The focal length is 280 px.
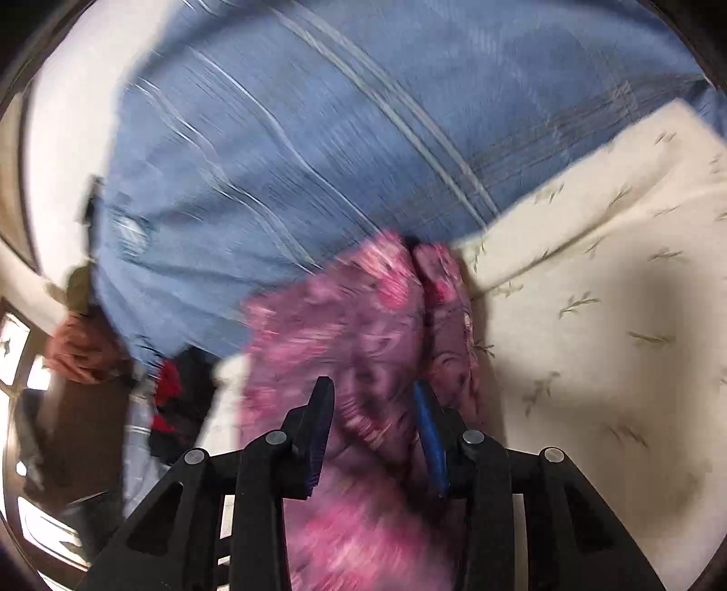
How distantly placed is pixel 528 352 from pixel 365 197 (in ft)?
0.50

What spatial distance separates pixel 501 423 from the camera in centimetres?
12.2

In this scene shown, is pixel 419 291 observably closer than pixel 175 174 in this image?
Yes

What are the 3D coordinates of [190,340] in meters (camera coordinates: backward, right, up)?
(-0.407, -0.301, -0.056)

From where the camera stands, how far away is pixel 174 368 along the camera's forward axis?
1.396 ft

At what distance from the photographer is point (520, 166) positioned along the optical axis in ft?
0.48

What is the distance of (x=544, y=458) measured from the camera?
0.06 meters

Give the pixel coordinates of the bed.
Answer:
[614,318]

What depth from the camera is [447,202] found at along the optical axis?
182mm

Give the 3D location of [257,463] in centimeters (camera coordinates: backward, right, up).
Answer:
(-6.3, -2.9, -4.2)

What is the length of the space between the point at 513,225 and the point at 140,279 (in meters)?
0.52

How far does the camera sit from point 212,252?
0.28 metres

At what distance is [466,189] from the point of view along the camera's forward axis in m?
0.17

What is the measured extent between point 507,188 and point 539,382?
12.7 cm

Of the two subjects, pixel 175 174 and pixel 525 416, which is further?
pixel 175 174

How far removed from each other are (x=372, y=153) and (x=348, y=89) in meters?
0.05

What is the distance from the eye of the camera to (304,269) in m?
0.26
